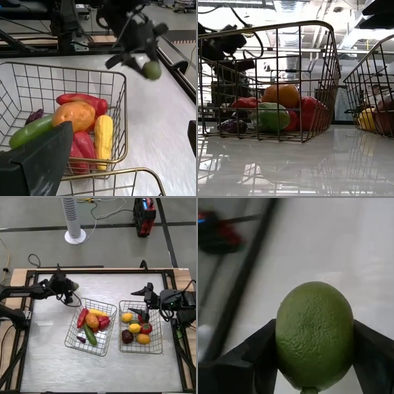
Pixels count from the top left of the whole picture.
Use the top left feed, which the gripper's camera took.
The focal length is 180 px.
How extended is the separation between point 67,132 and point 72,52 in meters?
0.616

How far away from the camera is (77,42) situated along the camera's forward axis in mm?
718

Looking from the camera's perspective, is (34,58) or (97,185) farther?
(34,58)

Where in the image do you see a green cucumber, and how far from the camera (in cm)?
[31,131], 35.1 cm

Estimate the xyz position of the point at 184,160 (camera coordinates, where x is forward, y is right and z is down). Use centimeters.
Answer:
(36.6, 18.8, 13.7)

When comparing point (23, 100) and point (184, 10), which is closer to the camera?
point (23, 100)

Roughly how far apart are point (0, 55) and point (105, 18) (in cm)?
41.0

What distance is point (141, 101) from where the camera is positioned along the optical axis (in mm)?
506

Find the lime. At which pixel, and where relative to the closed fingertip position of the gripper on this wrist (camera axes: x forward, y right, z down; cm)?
[152, 69], offset (32.1, 11.4, -9.0)

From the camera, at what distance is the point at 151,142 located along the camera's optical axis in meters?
0.401

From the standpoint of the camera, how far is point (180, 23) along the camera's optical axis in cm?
361.1

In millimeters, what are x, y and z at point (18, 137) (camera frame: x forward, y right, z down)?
(344, -148, 74)

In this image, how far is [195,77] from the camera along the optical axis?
2169 millimetres

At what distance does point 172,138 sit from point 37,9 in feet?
2.821

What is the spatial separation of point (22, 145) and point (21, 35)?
0.825 metres

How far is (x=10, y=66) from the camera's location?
0.612m

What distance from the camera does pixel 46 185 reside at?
0.251ft

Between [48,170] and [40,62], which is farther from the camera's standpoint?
[40,62]

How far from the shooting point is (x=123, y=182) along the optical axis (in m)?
0.332
